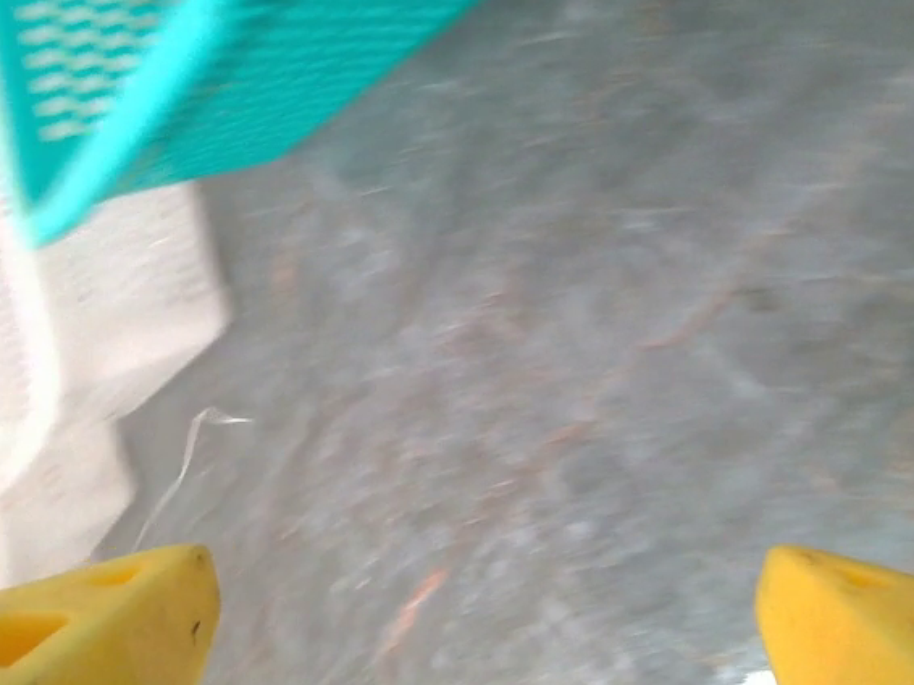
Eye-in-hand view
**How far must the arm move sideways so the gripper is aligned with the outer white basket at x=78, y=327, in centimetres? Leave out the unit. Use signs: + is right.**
-18.4

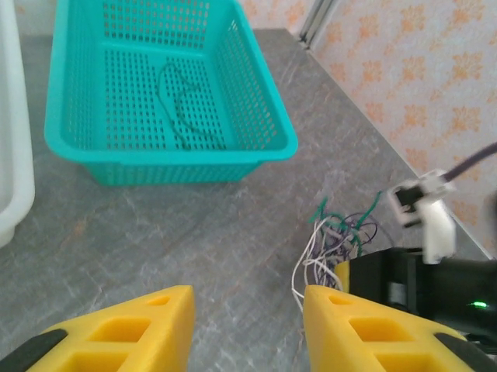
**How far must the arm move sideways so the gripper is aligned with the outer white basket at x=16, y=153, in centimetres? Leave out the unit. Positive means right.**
-19.4

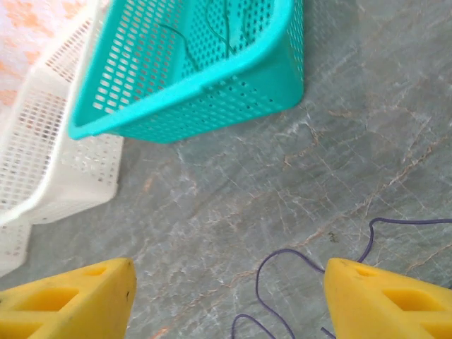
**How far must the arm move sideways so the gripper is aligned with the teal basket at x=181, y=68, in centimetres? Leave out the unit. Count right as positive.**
-6.9

